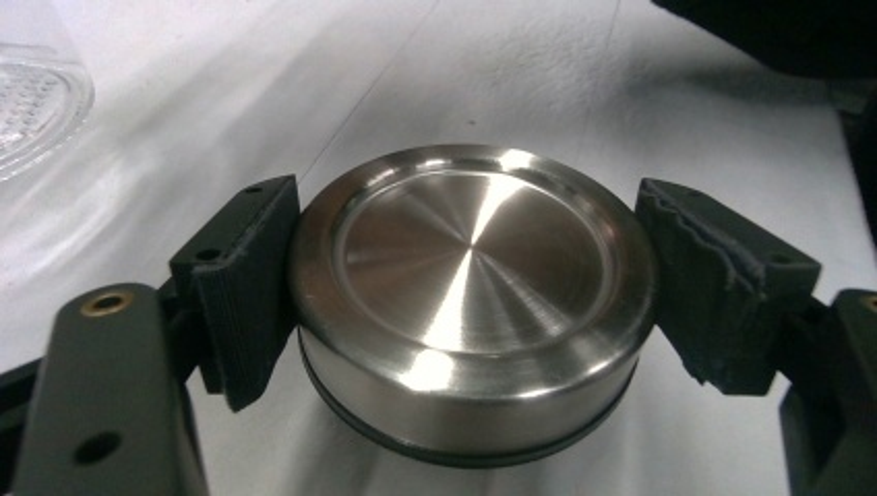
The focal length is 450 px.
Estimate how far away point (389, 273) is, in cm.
9.1
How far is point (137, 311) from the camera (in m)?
0.067
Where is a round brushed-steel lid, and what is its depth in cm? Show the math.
Pixel: (470, 300)
Edge pixels: (298, 305), (652, 305)
Apparent size = 652 - 298 = 354 px
Physical size ~ 6.7 cm
Depth = focal length * physical size / apparent size = 450 * 6.7 / 354 = 8.5 cm
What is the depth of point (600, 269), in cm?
9.1
